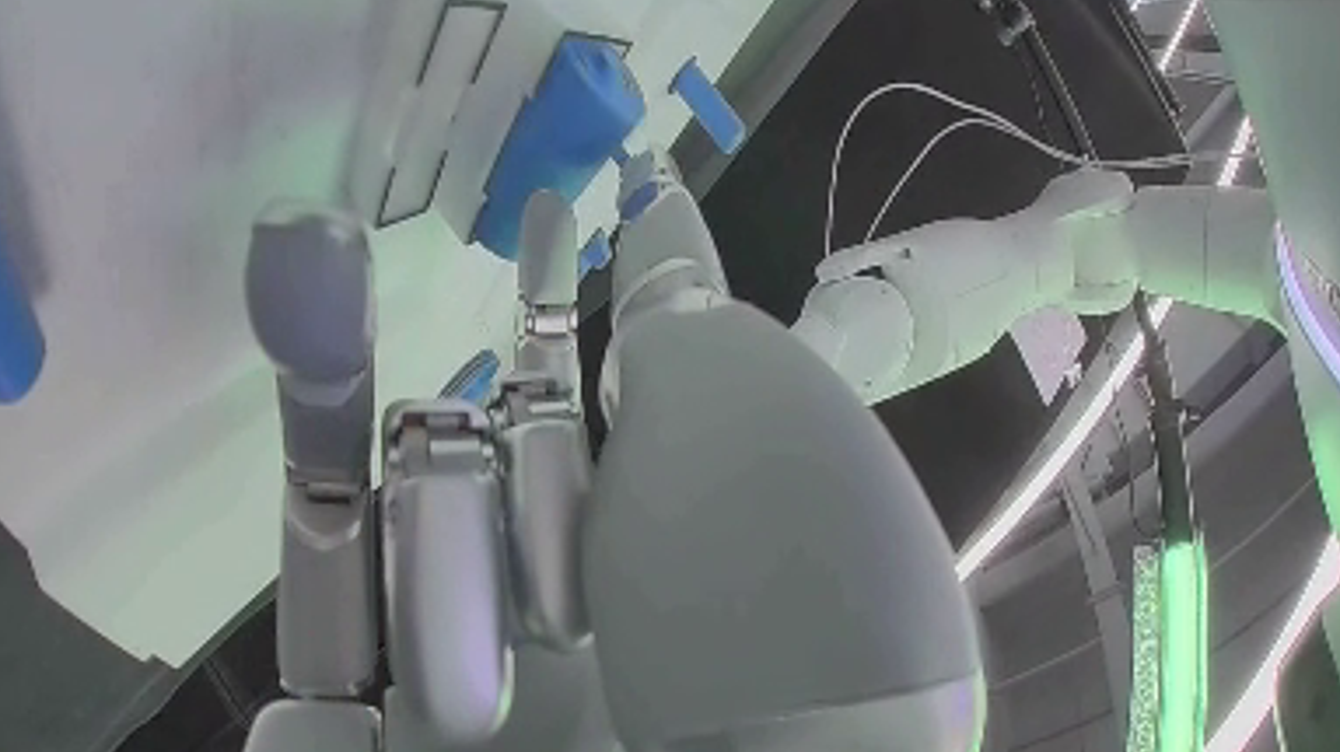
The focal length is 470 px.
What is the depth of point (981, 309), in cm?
34.6
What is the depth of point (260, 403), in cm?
13.0
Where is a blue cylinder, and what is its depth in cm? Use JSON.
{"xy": [589, 103], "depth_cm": 11.3}
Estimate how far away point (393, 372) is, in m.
0.21
